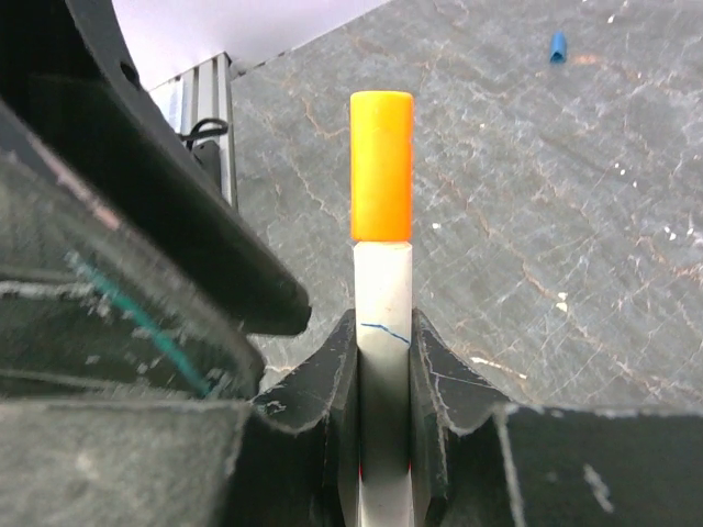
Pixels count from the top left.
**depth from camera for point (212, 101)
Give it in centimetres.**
59.5 cm.

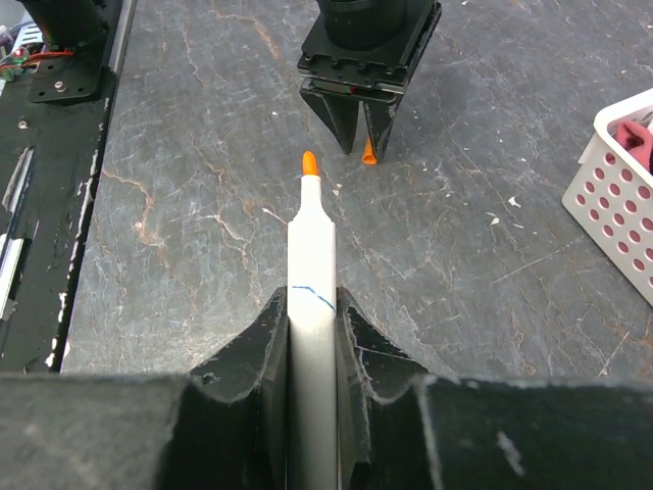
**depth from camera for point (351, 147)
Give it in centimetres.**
38.2 cm.

